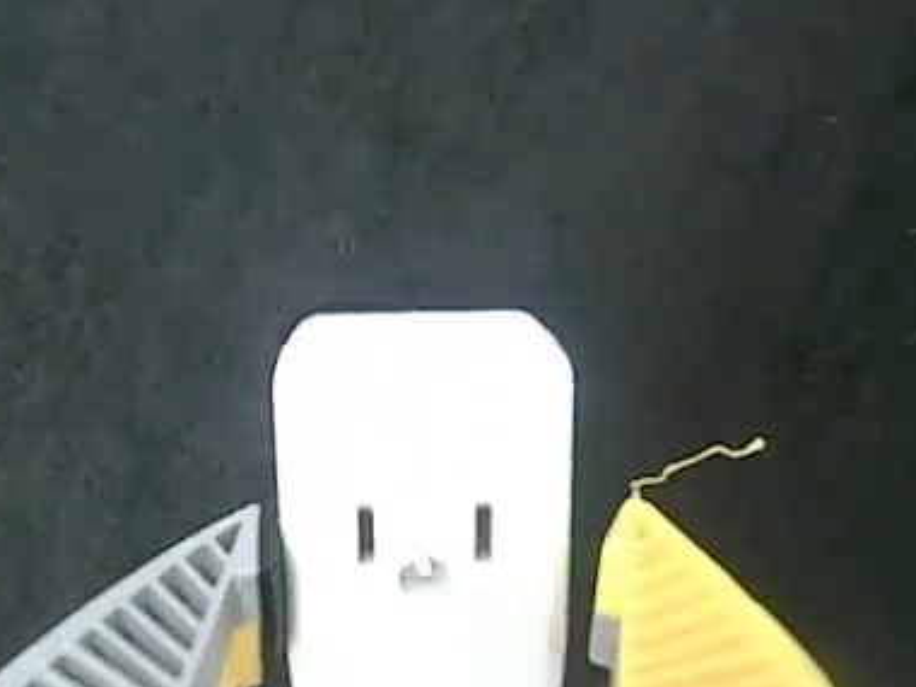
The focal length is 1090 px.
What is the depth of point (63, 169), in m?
0.123
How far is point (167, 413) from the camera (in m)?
0.128
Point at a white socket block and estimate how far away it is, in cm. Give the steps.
Pixel: (420, 420)
Endpoints: (288, 572), (567, 572)
Size in the image = 567 - 288 = 279 px
Physical size: about 2.8 cm
Depth = focal length * physical size / size in the image = 1090 * 2.8 / 279 = 10.9 cm
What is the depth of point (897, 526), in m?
0.128
